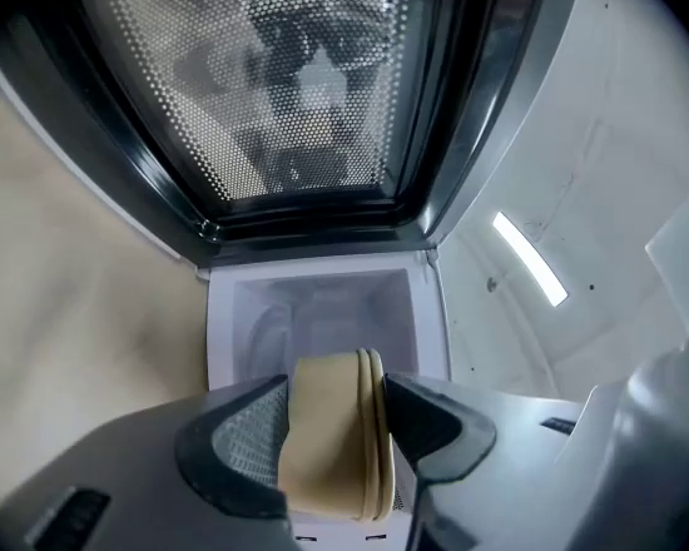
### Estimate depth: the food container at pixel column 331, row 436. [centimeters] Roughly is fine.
8

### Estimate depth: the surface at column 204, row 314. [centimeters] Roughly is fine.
18

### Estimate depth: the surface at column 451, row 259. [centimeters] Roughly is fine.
373

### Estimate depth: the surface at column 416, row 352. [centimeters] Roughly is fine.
17

